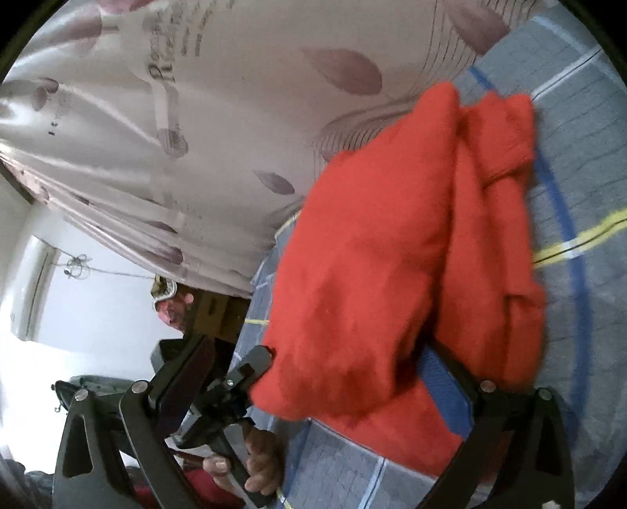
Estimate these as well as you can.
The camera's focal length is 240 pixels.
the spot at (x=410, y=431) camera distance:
9.4 cm.
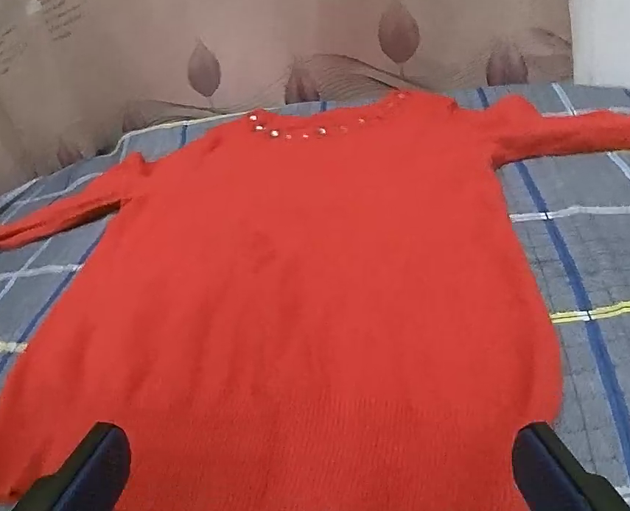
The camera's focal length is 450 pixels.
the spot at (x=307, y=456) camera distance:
18.9 cm.
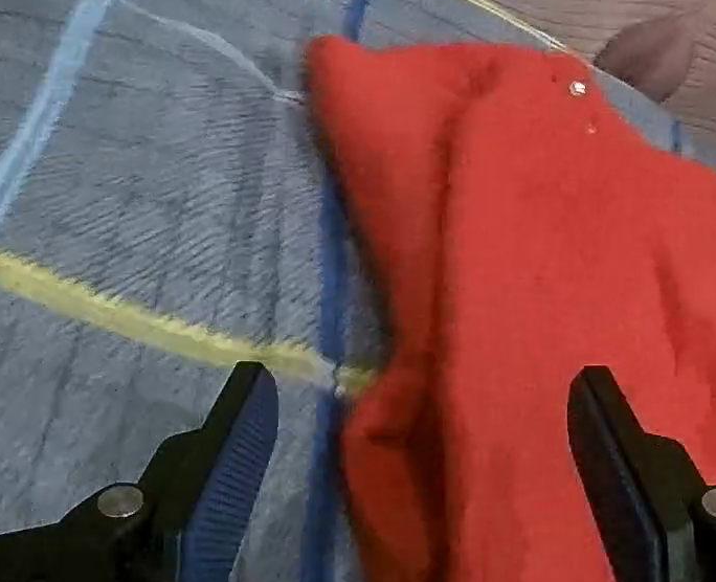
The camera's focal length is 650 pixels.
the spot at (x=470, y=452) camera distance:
15.8 cm.
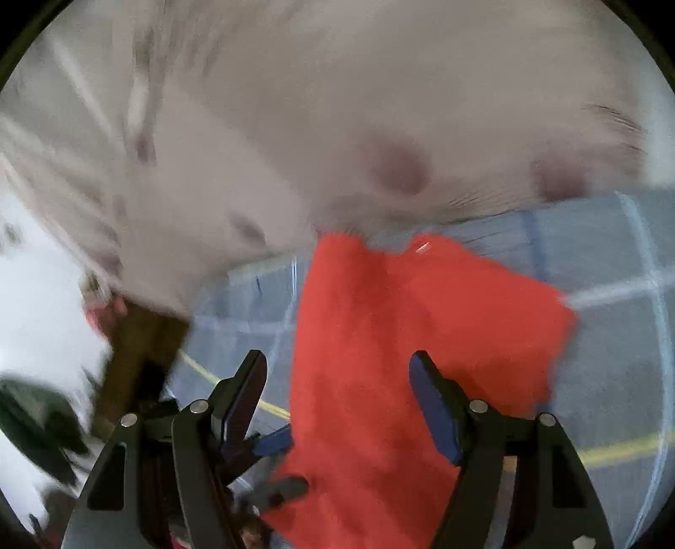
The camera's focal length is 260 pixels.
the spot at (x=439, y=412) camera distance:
7.8 cm.
